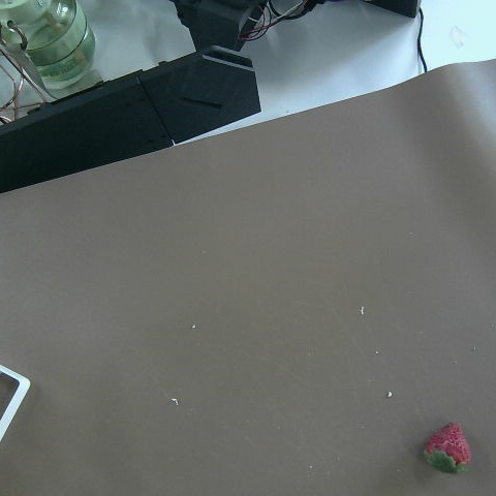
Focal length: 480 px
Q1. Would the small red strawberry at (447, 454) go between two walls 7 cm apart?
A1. yes

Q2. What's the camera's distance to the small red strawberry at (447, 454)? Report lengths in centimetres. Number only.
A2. 35.1

